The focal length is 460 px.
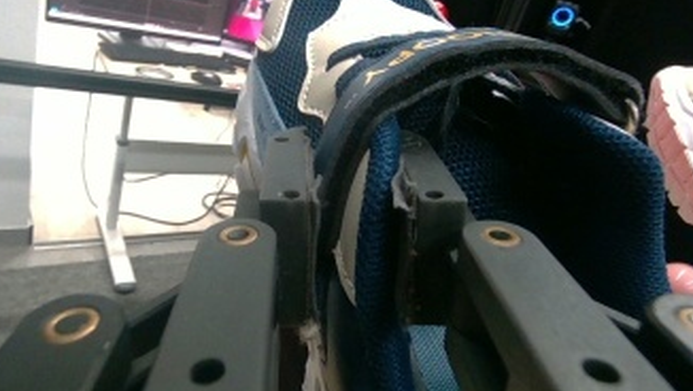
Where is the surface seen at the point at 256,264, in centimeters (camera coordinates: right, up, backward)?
(-1.4, -1.1, -7.1)

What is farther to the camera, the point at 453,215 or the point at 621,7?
the point at 621,7

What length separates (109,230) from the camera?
1.722m

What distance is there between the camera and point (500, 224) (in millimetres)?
82

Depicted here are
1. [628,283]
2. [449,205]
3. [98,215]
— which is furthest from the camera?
[98,215]

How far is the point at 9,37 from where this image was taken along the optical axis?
48.09 inches

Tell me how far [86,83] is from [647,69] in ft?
4.687

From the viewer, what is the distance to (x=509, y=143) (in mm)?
139

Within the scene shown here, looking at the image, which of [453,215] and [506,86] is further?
[506,86]

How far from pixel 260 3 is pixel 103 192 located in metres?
0.966

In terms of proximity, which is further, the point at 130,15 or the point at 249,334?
the point at 130,15

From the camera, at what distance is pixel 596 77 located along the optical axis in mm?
108

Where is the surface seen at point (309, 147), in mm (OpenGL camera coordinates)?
(-9, 12, -110)

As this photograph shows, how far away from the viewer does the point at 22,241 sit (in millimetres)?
1513

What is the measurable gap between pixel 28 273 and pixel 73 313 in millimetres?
1717

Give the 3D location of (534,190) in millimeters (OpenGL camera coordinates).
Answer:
(53, 2, -135)

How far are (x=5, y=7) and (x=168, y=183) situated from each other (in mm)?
1151

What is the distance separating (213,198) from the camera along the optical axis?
225.8 centimetres

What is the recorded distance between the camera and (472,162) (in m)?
0.141

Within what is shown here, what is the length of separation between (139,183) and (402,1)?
222.0cm

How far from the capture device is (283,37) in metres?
0.157

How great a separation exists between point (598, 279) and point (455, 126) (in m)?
0.057

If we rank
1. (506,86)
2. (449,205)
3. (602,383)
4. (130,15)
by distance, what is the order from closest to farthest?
(602,383)
(449,205)
(506,86)
(130,15)
